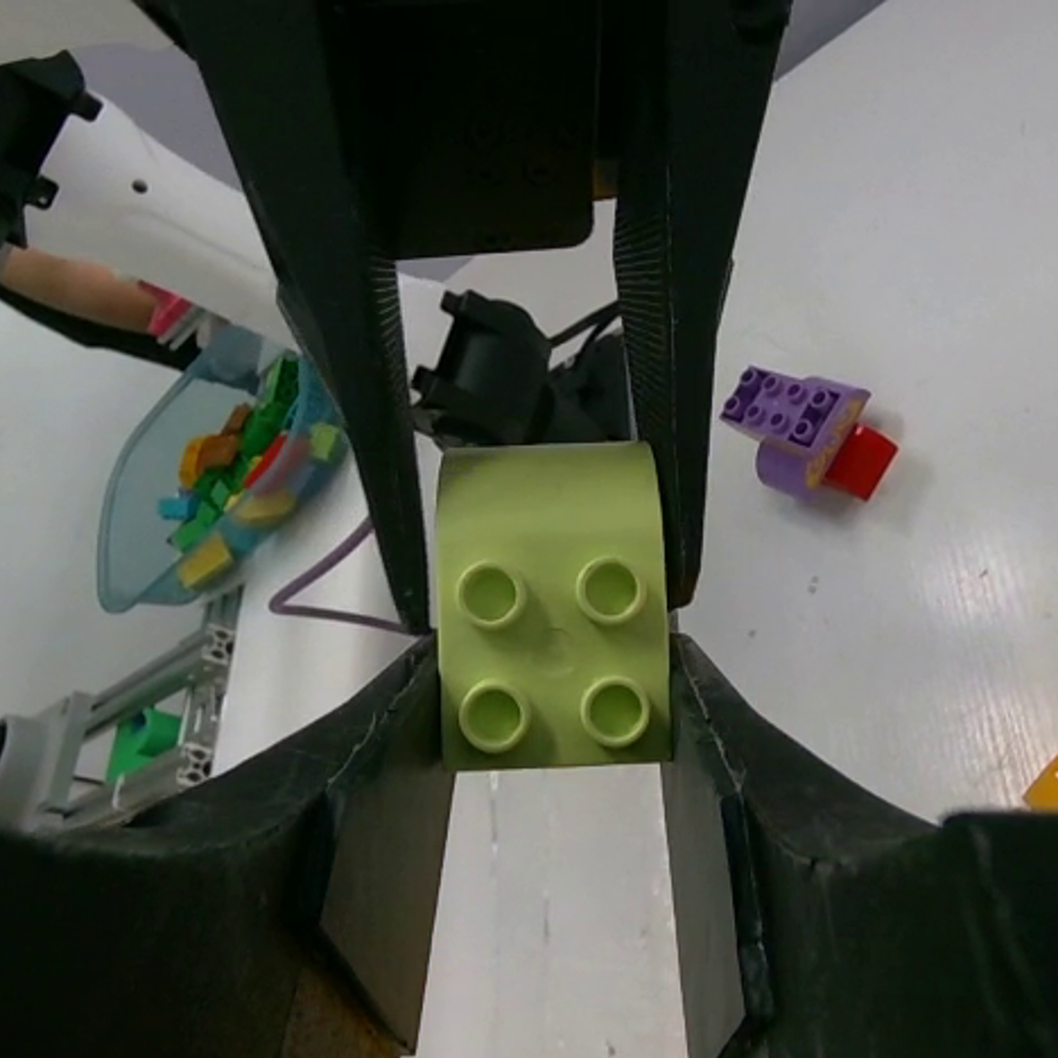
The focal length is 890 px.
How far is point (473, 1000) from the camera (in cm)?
48.9
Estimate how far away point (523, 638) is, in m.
0.123
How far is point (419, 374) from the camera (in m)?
0.464
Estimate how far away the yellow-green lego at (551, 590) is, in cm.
12.9
